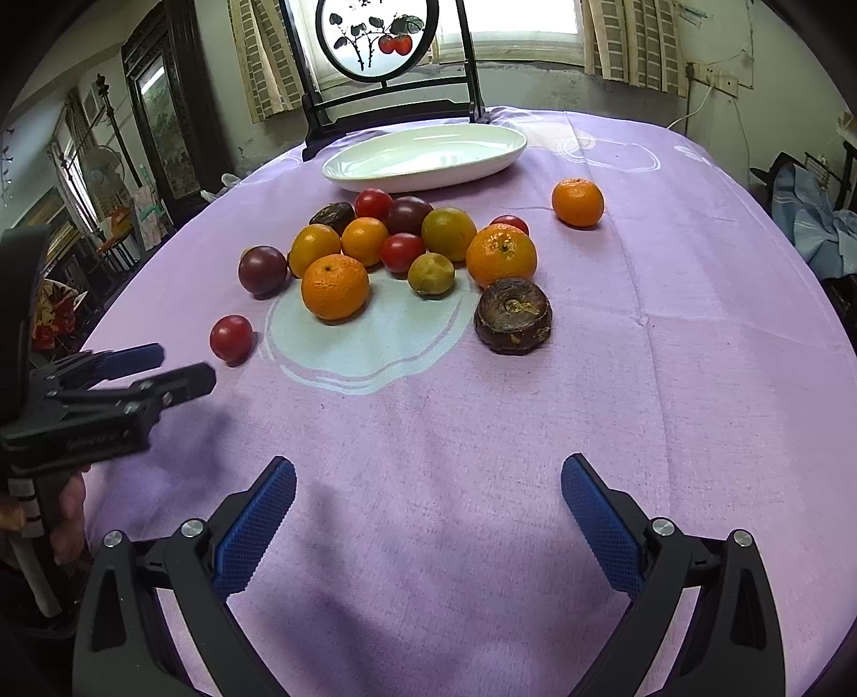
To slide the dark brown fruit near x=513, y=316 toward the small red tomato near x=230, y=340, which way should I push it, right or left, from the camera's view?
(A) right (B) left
B
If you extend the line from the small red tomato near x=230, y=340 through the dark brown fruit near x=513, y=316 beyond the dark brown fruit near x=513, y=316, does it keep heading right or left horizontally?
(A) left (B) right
B
